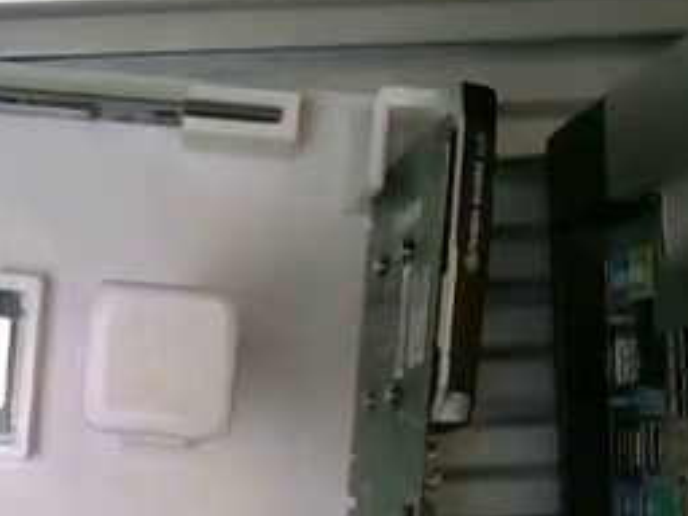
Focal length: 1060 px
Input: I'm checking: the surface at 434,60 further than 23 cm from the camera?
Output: yes
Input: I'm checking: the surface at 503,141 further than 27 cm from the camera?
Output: yes
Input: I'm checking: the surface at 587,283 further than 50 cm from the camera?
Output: no
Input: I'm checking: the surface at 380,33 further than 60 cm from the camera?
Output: no
